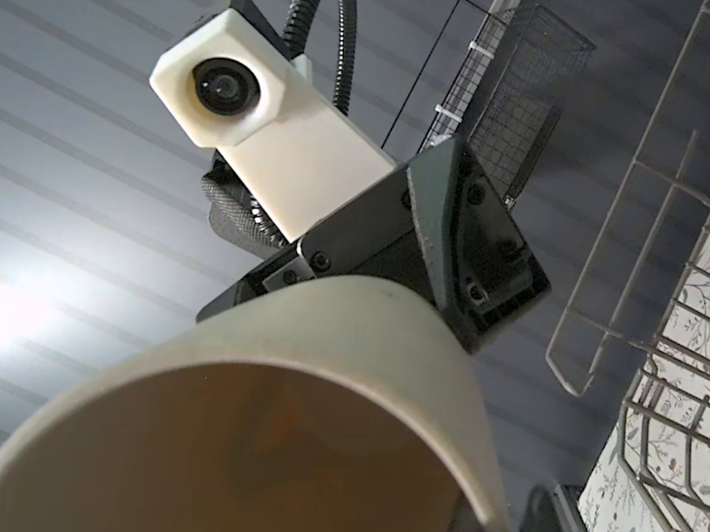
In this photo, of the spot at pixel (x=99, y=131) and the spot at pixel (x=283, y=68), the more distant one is the spot at pixel (x=99, y=131).
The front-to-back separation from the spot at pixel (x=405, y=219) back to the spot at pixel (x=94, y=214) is 0.620 m.
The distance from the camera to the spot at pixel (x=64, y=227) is 0.838 m.
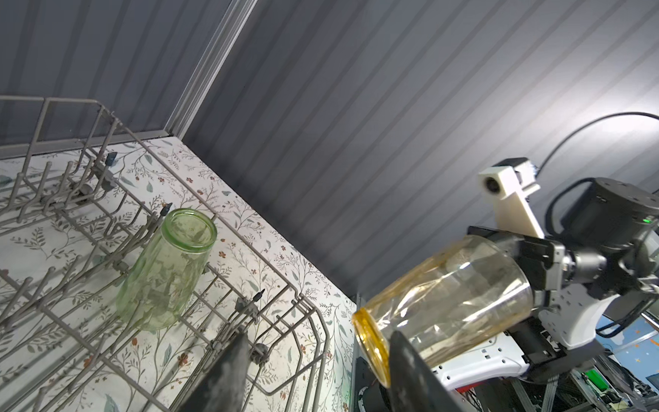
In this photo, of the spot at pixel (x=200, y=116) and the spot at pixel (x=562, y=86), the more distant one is the spot at pixel (x=200, y=116).
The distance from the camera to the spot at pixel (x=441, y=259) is 0.234 m.
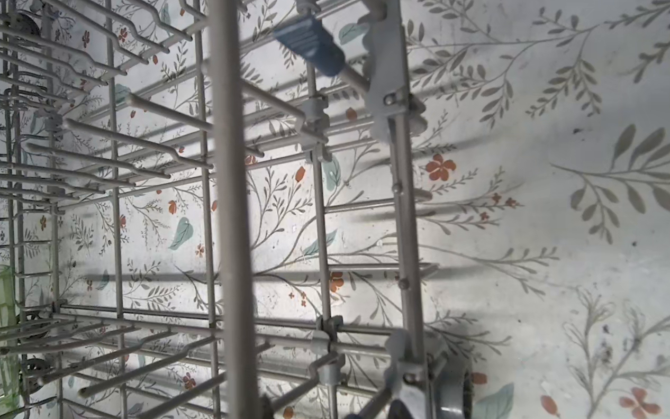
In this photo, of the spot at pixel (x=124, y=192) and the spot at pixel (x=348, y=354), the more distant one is the spot at pixel (x=124, y=192).
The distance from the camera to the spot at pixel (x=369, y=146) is 0.212 m.
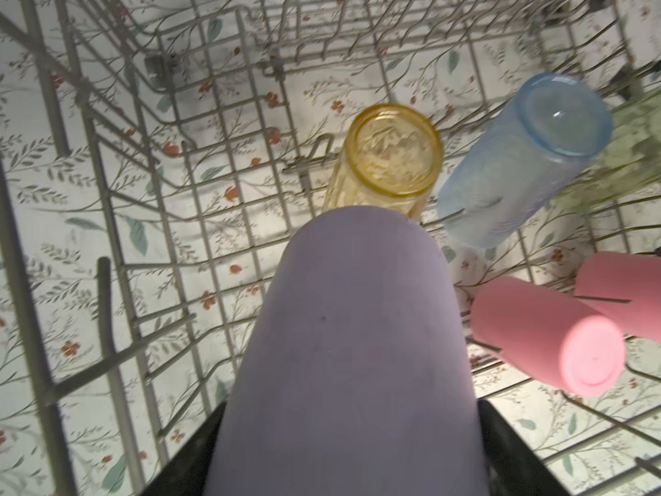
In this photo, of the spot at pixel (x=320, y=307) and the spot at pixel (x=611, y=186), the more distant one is the spot at pixel (x=611, y=186).
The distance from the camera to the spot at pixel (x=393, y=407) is 0.067 m.
